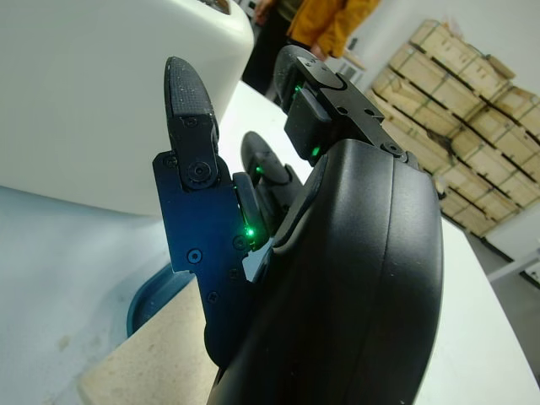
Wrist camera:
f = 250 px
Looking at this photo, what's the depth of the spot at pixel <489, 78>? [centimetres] approx. 235.6 cm
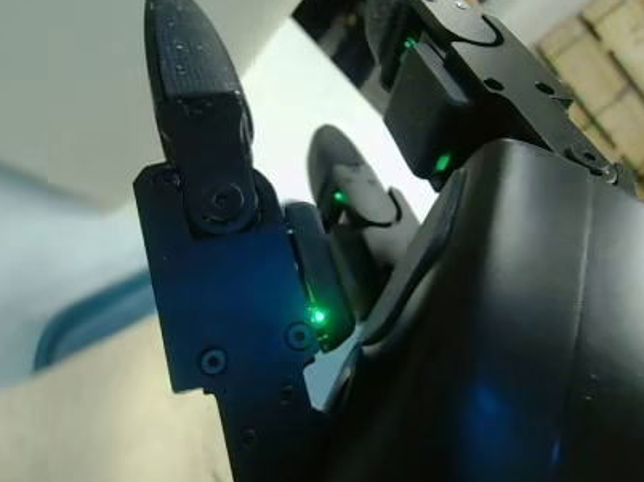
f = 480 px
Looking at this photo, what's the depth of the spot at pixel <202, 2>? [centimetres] approx. 19.2 cm
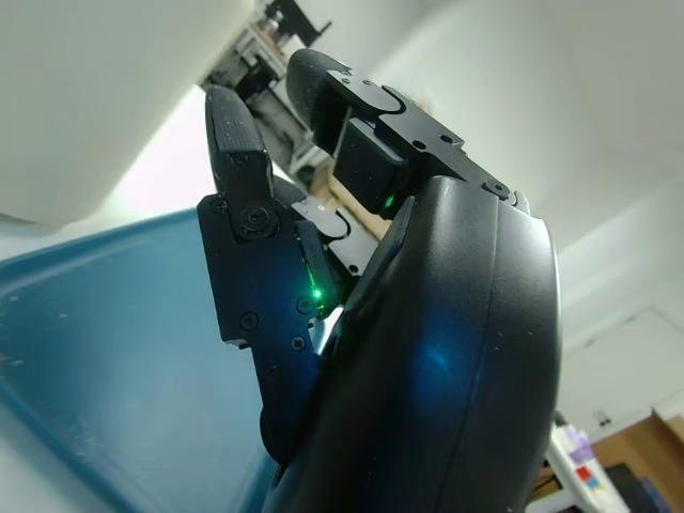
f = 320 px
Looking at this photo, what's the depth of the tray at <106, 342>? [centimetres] approx. 17.3 cm
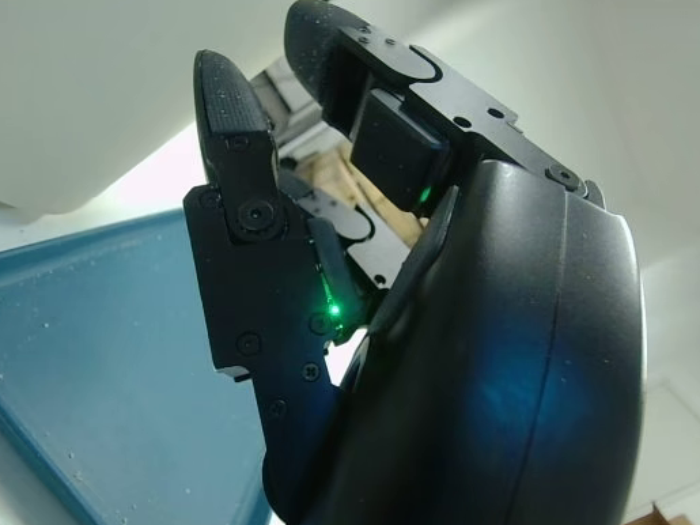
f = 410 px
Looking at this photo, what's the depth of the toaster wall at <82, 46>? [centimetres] approx. 15.0 cm
